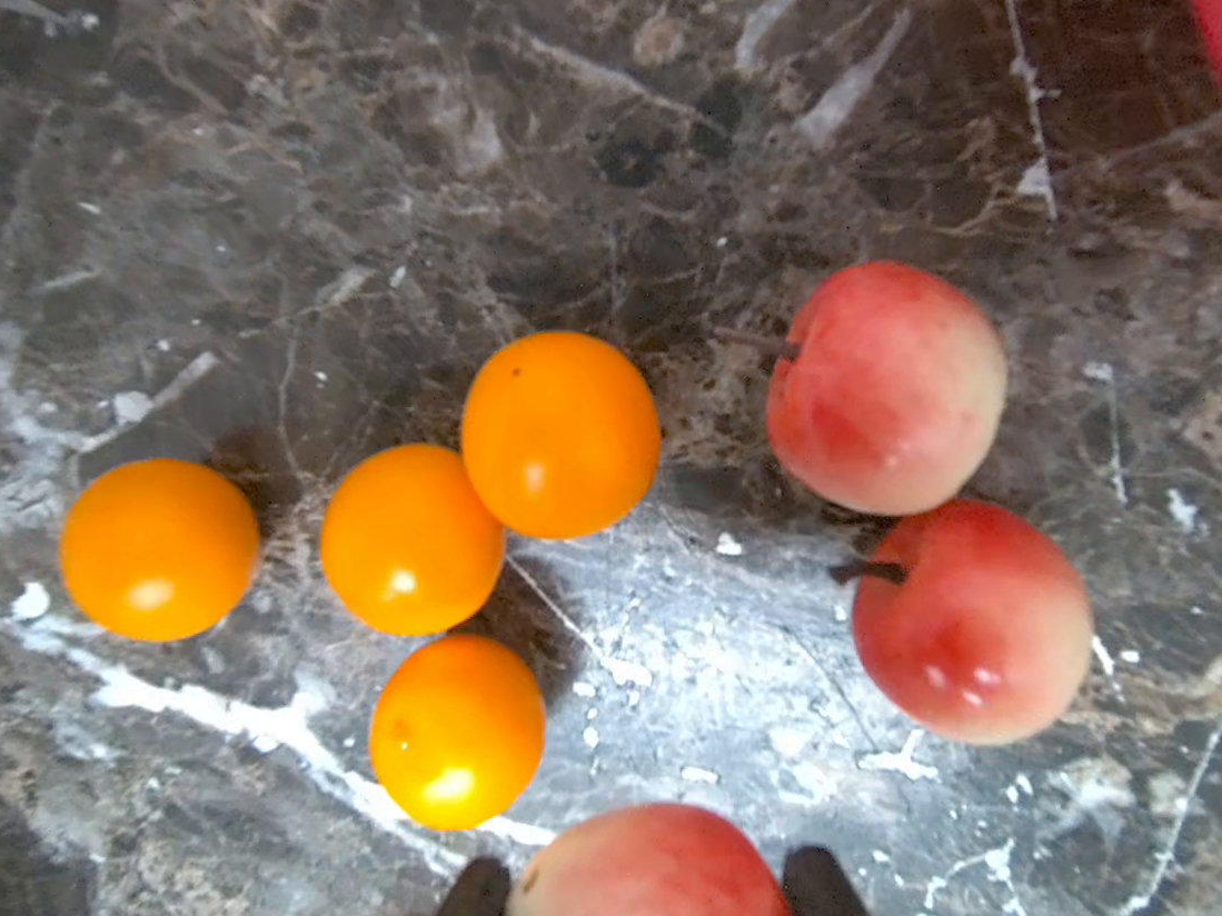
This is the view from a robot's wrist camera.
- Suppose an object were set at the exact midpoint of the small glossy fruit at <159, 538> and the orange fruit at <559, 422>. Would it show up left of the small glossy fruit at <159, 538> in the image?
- no
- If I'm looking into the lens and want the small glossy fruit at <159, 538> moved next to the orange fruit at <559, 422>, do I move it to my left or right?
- left
